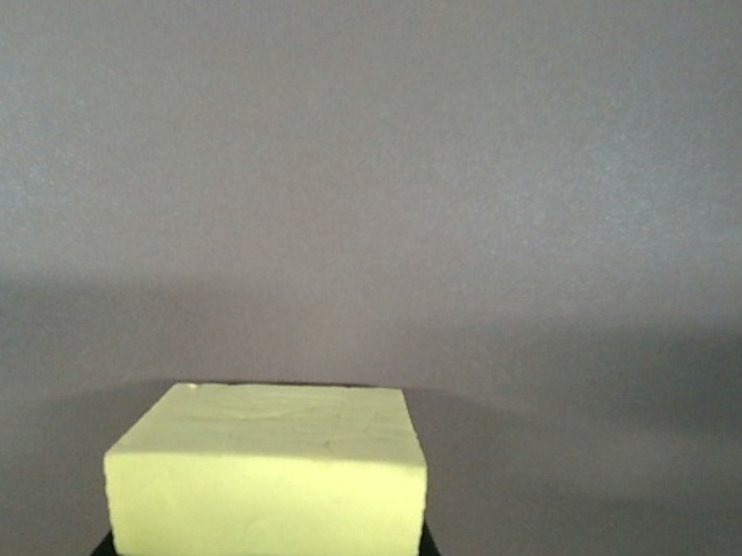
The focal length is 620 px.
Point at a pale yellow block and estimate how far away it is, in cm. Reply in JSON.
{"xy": [266, 504], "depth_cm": 11.9}
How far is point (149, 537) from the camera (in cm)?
12.2
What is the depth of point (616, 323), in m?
0.188
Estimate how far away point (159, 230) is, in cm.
18.7
